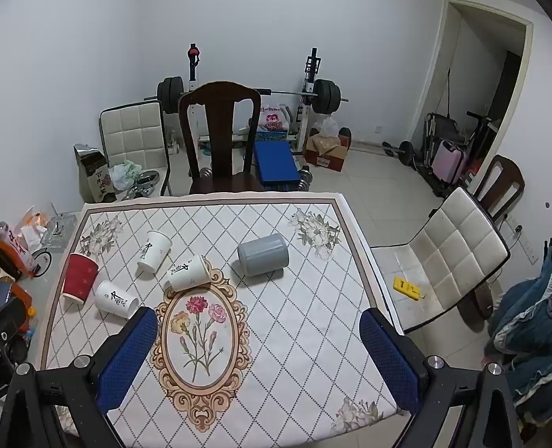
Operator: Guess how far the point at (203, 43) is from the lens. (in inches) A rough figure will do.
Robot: 63 in
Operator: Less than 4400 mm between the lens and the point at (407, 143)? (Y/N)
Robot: Y
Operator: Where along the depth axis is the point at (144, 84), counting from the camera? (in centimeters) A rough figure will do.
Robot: 172 cm
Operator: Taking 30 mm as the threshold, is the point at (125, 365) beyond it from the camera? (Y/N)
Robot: Y
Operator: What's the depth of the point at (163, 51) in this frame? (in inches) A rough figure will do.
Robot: 61 in
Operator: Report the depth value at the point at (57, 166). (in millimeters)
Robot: 731 mm
